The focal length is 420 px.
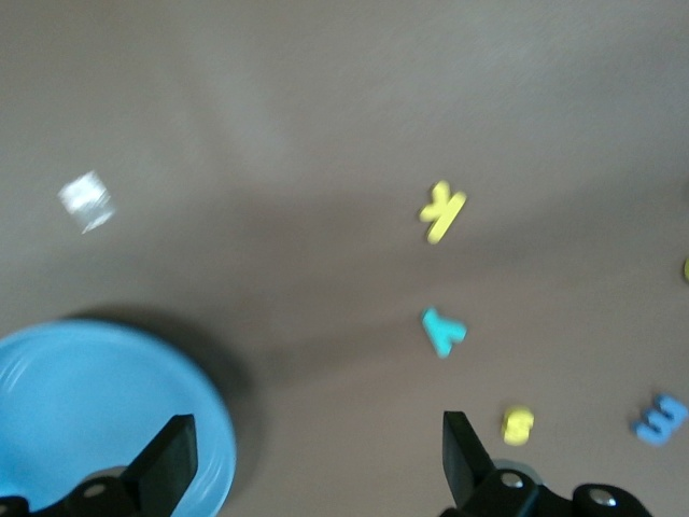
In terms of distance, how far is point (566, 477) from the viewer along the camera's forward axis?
33.4 centimetres

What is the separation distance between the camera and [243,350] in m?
0.303

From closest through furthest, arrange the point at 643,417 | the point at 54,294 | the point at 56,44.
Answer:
the point at 56,44, the point at 54,294, the point at 643,417

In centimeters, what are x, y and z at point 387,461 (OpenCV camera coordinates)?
(3.1, 15.7, 33.0)

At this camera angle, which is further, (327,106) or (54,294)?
(54,294)

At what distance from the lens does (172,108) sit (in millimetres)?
259

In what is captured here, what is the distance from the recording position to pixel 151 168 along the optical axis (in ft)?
0.882

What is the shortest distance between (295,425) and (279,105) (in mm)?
232

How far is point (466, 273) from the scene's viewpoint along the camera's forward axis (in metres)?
0.288

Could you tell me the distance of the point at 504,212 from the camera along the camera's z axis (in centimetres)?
27.7

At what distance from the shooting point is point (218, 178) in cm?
27.1

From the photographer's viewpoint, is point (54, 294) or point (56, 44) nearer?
point (56, 44)

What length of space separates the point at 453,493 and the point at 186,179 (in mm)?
234

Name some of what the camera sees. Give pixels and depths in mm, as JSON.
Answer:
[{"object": "blue plate", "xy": [96, 408], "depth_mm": 311}]

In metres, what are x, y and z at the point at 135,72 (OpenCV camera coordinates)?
(-0.130, -0.117, 0.253)

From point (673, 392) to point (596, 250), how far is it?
0.134 m

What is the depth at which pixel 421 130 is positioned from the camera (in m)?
0.263

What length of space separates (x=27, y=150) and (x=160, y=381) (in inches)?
6.97
